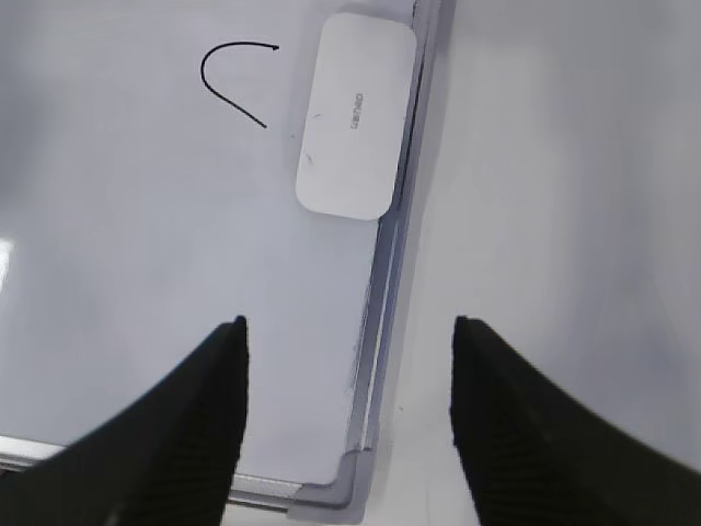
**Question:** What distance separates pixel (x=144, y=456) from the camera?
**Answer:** About 0.07 m from the camera.

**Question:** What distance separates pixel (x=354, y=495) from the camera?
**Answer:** About 0.34 m from the camera.

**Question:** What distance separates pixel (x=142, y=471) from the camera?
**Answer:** About 0.07 m from the camera.

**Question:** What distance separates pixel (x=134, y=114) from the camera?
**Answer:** About 0.36 m from the camera.

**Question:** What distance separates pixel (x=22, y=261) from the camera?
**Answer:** About 0.35 m from the camera.

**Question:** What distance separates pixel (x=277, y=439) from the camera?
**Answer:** About 0.34 m from the camera.

